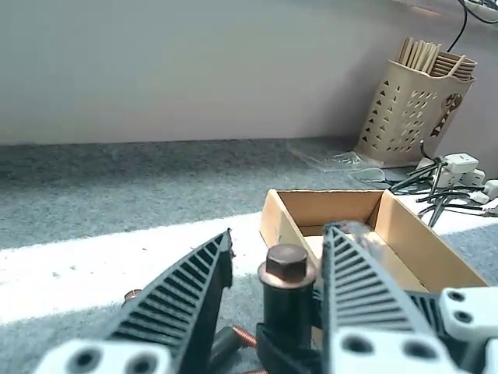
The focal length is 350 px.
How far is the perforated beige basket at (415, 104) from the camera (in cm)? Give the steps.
Physical size ≈ 15.5 cm
Edge pixels: (391, 167), (429, 76)
Size in pixels = sqrt((429 - 391)^2 + (167 - 76)^2) = 99 px
Depth = focal length * physical size / size in pixels = 350 * 15.5 / 99 = 54.8 cm
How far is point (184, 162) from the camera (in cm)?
46.3
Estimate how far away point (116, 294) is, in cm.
26.9
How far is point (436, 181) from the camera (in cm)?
52.4
